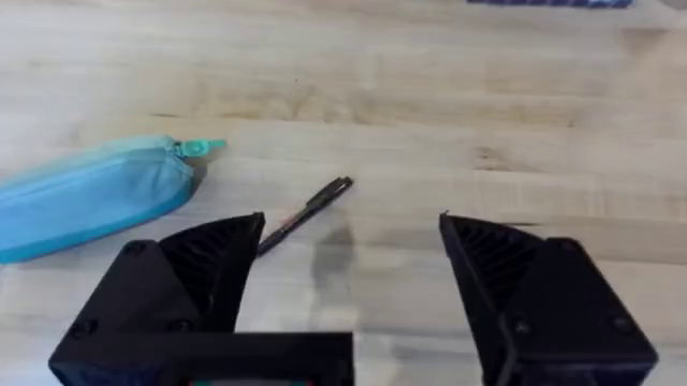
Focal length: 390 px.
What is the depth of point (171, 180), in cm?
39.2
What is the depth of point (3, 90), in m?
0.461
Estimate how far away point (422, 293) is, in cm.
40.8
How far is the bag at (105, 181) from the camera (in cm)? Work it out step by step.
Real span: about 8.6 cm
Endpoints: (94, 149), (122, 229)
Span in pixels = sqrt((122 - 94)^2 + (229 - 149)^2) = 85 px
Depth = focal length * real span / span in pixels = 390 * 8.6 / 85 = 39.5 cm
